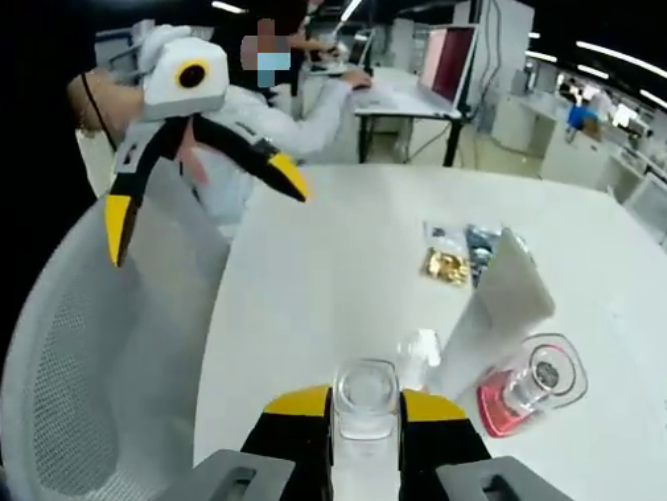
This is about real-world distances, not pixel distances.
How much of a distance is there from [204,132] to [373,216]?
30.6cm

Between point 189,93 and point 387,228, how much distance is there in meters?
0.343

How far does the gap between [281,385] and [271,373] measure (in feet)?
0.057

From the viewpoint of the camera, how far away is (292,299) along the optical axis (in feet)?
1.088

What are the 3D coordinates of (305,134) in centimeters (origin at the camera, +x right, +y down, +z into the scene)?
(-7.9, -30.6, 69.1)

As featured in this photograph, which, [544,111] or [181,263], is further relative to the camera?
[544,111]

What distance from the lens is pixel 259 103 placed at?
61.7 centimetres

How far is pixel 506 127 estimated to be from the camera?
2904 millimetres

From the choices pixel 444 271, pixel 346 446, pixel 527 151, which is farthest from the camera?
pixel 527 151

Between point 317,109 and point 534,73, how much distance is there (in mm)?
5185

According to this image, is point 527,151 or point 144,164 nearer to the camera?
point 144,164

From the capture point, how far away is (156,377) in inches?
9.23

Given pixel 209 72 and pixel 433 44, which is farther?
pixel 433 44

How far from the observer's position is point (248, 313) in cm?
31.5

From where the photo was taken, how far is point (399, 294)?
1.099 feet

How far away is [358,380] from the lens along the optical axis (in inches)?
4.30

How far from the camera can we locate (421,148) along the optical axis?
1.979 meters

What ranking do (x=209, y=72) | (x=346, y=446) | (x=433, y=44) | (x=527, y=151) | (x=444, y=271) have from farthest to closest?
(x=527, y=151)
(x=433, y=44)
(x=444, y=271)
(x=346, y=446)
(x=209, y=72)

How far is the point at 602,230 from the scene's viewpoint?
460 millimetres

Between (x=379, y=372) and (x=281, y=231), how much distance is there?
34.4 cm

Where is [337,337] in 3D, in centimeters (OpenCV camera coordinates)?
(0.3, 9.3, 29.0)

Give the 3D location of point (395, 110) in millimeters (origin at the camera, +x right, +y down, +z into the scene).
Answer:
(139, -336, 595)

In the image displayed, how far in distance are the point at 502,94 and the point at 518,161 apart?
1.011 m
